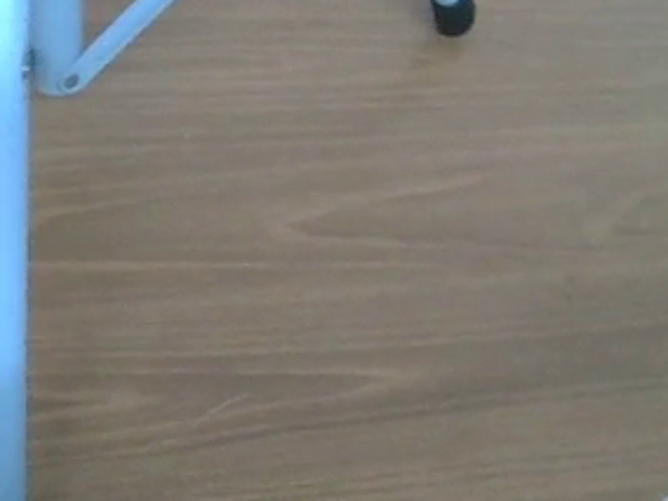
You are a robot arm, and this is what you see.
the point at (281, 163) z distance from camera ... 38.6cm
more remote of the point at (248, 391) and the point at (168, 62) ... the point at (168, 62)
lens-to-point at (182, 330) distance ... 32.5cm
